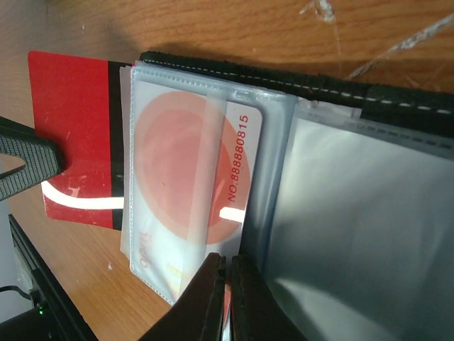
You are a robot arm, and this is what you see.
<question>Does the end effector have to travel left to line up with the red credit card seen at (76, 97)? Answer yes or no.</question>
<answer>yes</answer>
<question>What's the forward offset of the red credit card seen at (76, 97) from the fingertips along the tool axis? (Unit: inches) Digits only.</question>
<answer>2.1</answer>
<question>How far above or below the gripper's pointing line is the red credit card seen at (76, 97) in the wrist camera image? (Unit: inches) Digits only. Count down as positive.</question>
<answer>-1.7</answer>
